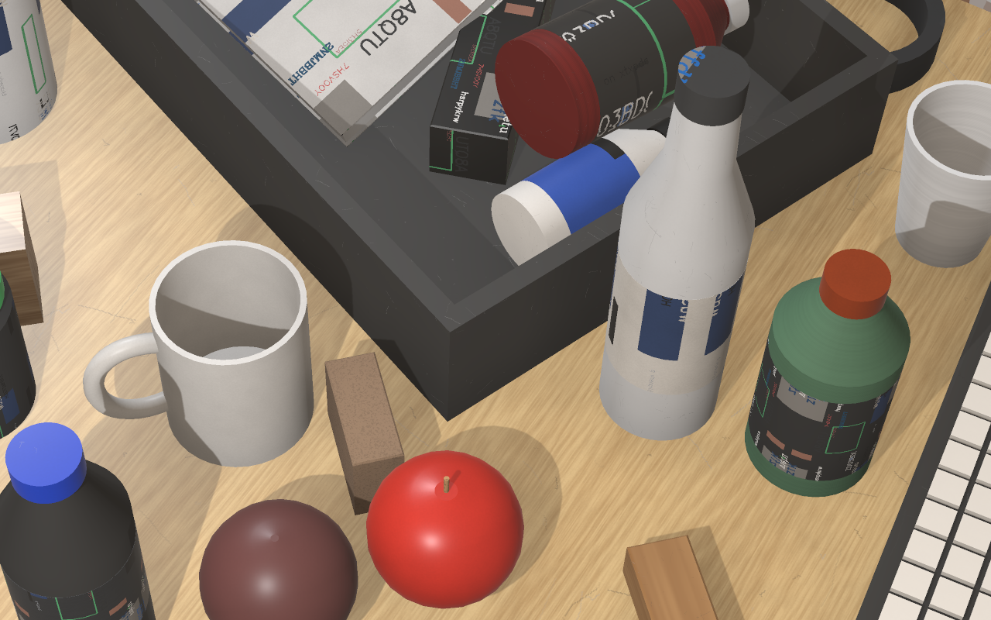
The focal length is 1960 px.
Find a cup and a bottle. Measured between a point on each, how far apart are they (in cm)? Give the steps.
Cup: at (939, 193), depth ≈ 99.6 cm
Bottle: at (603, 67), depth ≈ 99.3 cm
Offset across the image ≈ 18.3 cm
Depth offset = 99.6 − 99.3 = 0.3 cm
Straight-line distance = √(offset across the image² + depth offset²) = √(18.3² + 0.3²) = 18.3 cm
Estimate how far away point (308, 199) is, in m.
0.982
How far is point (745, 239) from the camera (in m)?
0.872
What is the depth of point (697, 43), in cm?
102.5
